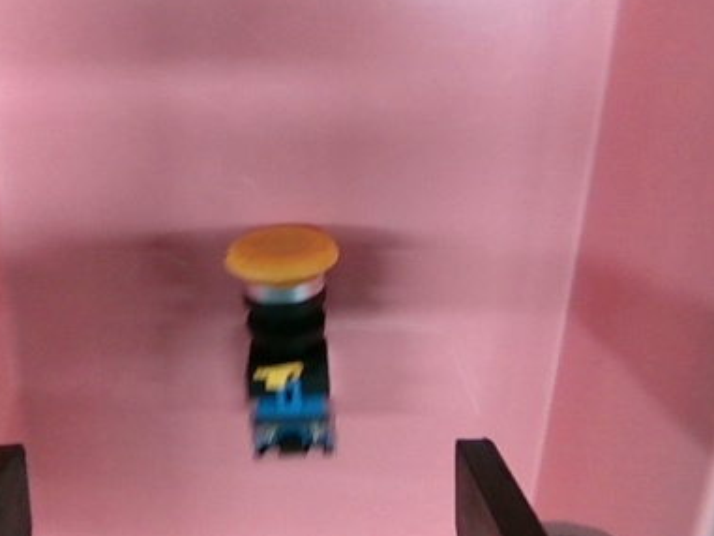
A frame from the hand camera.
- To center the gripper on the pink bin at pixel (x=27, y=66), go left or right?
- left
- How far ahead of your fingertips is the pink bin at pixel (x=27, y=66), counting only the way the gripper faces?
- 10.5 centimeters
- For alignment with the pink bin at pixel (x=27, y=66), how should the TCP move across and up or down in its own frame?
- left by 8.2 centimeters; up by 9.3 centimeters
